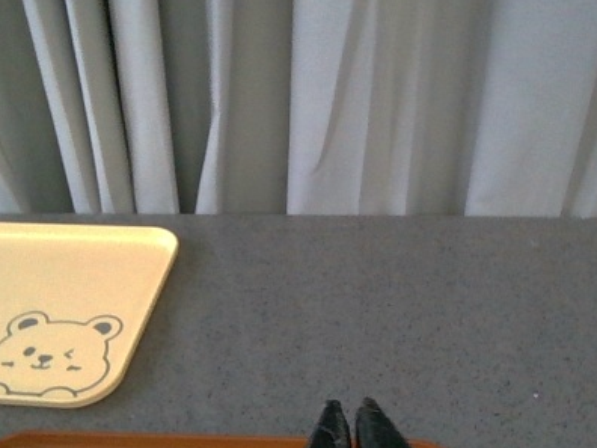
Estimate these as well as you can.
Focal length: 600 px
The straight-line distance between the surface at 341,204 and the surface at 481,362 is 0.23 meters.
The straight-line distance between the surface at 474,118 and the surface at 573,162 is 0.10 meters.
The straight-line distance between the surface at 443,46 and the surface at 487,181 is 0.14 meters.
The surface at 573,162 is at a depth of 0.57 meters.
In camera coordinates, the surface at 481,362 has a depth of 0.44 meters.
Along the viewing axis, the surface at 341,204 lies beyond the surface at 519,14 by 0.11 meters.
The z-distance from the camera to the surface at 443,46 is 0.55 meters.
